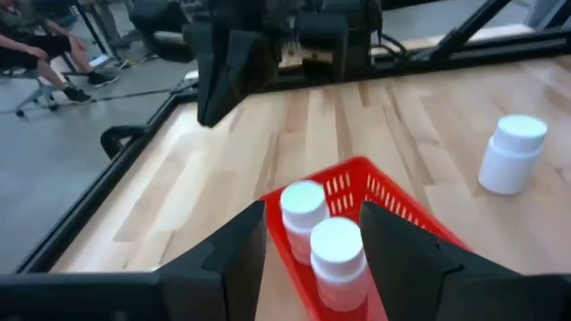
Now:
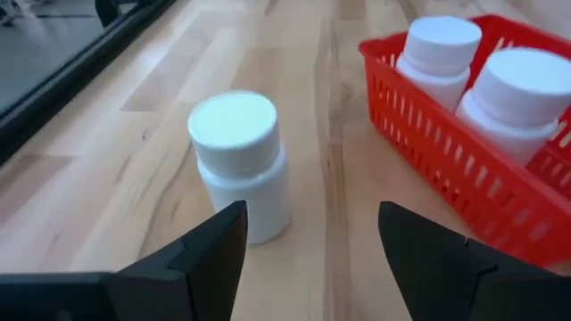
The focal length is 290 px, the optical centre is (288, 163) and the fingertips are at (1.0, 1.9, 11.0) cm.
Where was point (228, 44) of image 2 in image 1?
[196, 167]
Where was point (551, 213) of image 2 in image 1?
out of view
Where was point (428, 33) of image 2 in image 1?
[291, 202]
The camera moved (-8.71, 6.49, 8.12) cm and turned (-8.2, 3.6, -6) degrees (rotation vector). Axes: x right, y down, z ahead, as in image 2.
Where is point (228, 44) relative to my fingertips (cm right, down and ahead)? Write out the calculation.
Same point in image 1: (196, 167)
Lens distortion: small
Corrected for the turn = (196, 167) rotated by (8.2, -3.6, 6) degrees = (177, 114)
Disparity in y = 114 − 44 = 70 px
Pixels from centre = 114 − 163 = -49 px
Depth = (focal length × move down − pixels from centre × move ahead) ÷ disparity = (290 × 6.49 − (-49) × 8.12) ÷ 70 = (1882.1 − (-397.88)) ÷ 70 = 2279.98 ÷ 70 = 32.6 cm
Right of the camera = (x − centre x) × depth ÷ focal length = (228 − 288) × 32.6 ÷ 290 = -6.7 cm
Down from the camera = (y − centre y) × depth ÷ focal length = (44 − 163) × 32.6 ÷ 290 = -13.4 cm
Offset = (right, down, depth) − fingertips = (-6.7, -13.4, 32.6) − (1.0, 1.9, 11.0) = (-7.7, -15.3, 21.6) cm
If I closed now, would that point be between the fingertips? no
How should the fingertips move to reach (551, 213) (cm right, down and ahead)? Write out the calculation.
Same point in image 1: out of view, so can't triangulate
Depth by eye ≈ 9.8 cm
Right of the camera ≈ 9.0 cm
Down from the camera ≈ 1.7 cm
Offset = (right, down, depth) − fingertips = (9.0, 1.7, 9.8) − (1.0, 1.9, 11.0) = (8.0, -0.2, -1.2) cm
If I closed now, would that point be between the fingertips? no
